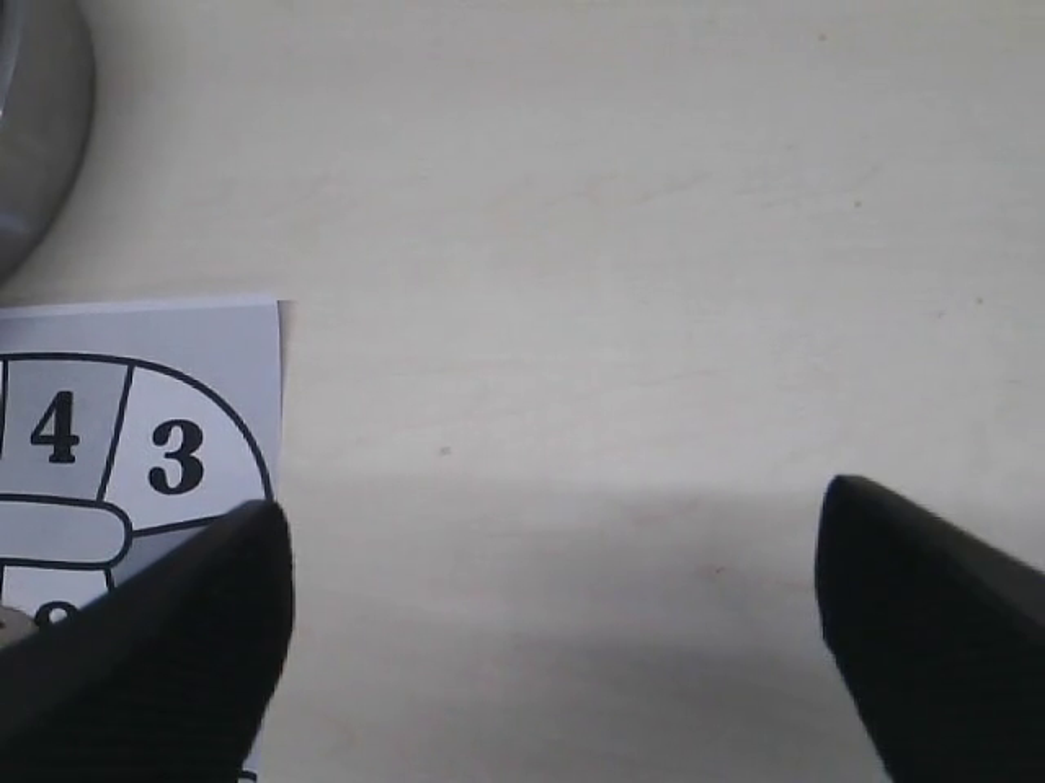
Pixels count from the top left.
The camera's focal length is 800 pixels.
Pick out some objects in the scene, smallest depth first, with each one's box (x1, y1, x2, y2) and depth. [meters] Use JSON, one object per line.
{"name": "gray metal bowl", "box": [0, 0, 95, 277], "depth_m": 0.244}
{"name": "white paper with numbers", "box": [0, 299, 281, 623], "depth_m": 0.257}

